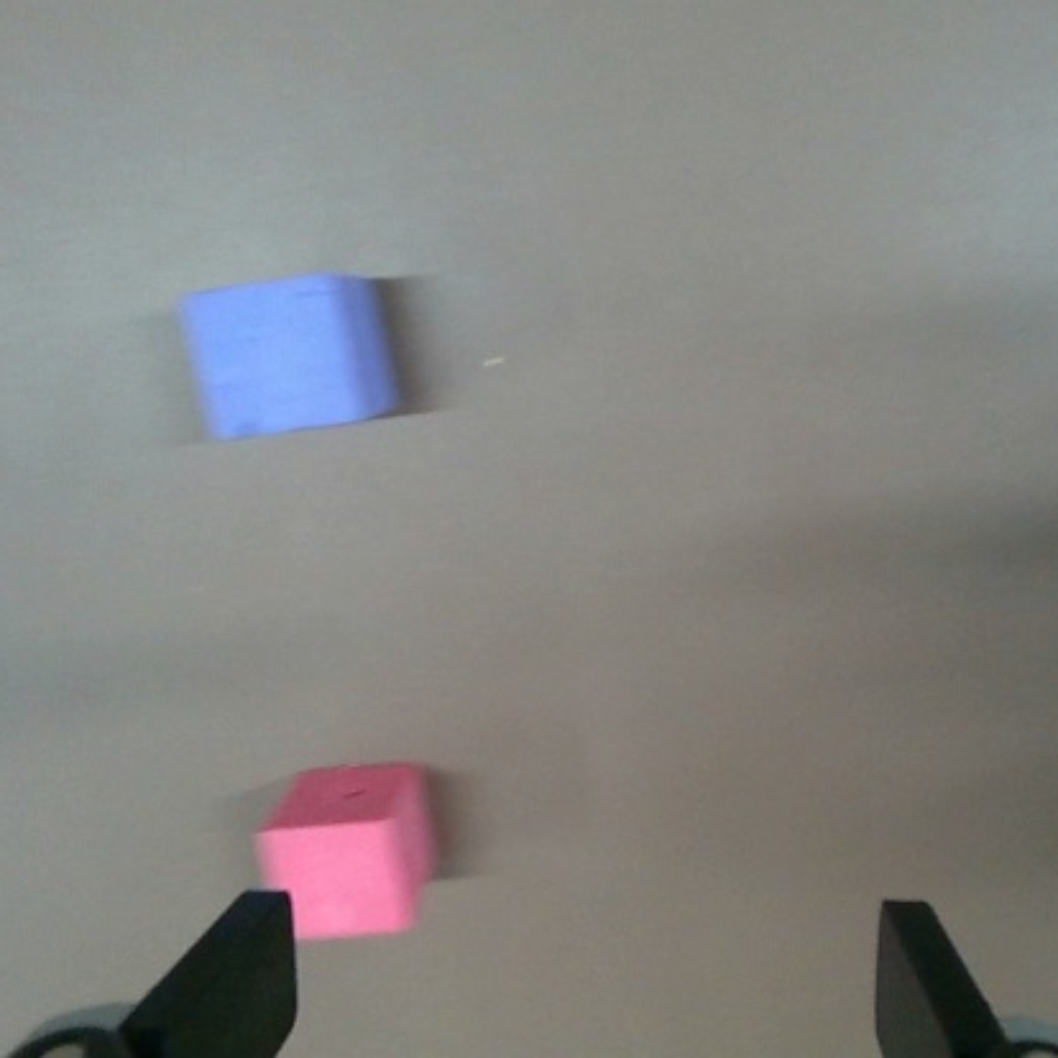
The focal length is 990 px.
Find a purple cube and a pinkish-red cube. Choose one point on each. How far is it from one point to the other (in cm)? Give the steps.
Purple cube: at (290, 356), depth ≈ 38.9 cm
Pinkish-red cube: at (348, 847), depth ≈ 44.9 cm
Offset across the image ≈ 21.0 cm
Depth offset = 44.9 − 38.9 = 6.0 cm
Straight-line distance = √(offset across the image² + depth offset²) = √(21.0² + 6.0²) = 21.8 cm
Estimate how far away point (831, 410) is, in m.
0.457
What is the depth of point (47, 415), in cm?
45.1
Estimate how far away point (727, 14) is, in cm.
41.1
